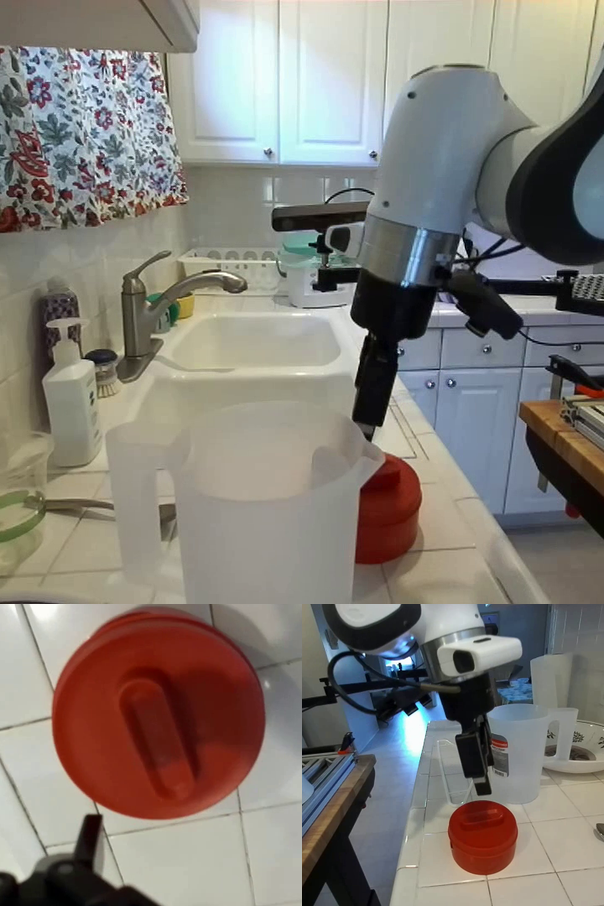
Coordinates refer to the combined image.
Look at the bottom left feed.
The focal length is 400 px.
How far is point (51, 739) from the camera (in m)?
0.292
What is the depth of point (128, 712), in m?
0.199
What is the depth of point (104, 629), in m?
0.214
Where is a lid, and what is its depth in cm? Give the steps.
Pixel: (135, 734)
Edges: (83, 792), (233, 642)
Span in the image = √((233 − 83)² + (792 − 642)²) = 212 px
Physical span ≈ 11.6 cm
Depth = focal length × physical span / span in the image = 400 × 11.6 / 212 = 21.9 cm
